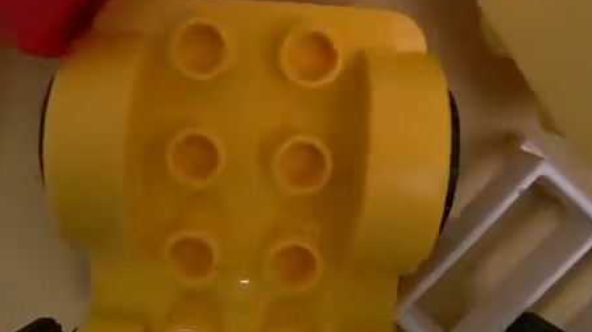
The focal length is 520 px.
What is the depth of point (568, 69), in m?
0.07
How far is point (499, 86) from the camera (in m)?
0.10
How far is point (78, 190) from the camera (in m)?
0.07
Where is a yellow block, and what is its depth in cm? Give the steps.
Pixel: (248, 153)
Edge pixels: (62, 231), (437, 231)
Size in the image = 437 − 62 = 375 px
Actual size ≈ 5.3 cm
Depth = focal length × actual size ÷ size in the image = 520 × 5.3 ÷ 375 = 7.3 cm
